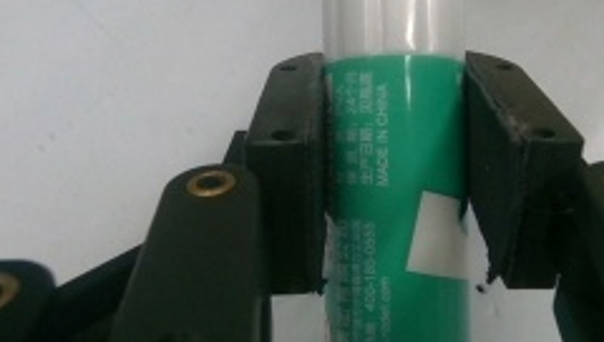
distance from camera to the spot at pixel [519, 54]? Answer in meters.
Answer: 0.156
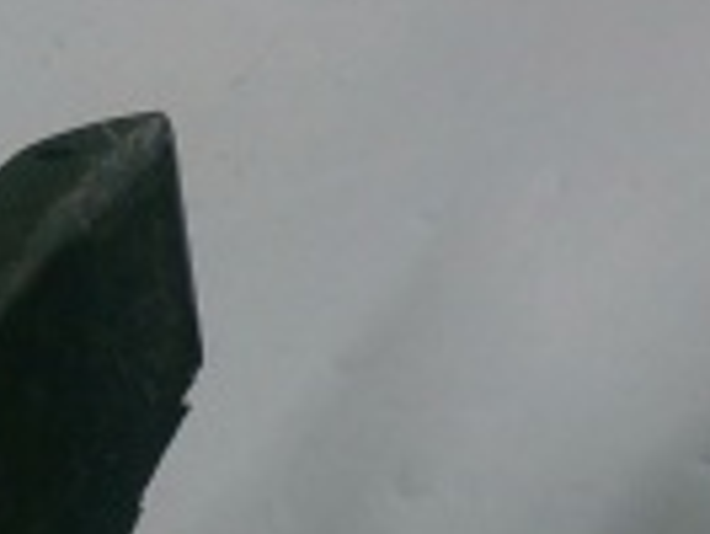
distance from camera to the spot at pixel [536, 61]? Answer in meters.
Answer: 0.168
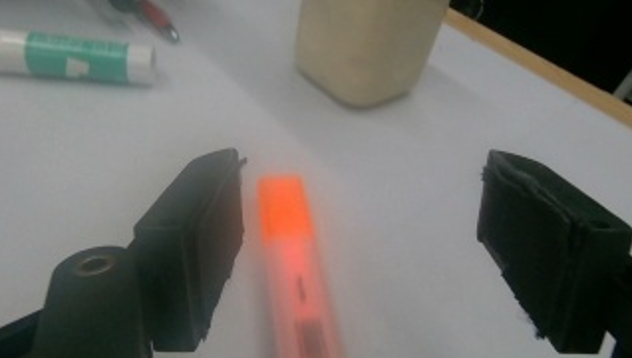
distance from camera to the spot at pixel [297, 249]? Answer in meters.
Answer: 0.192
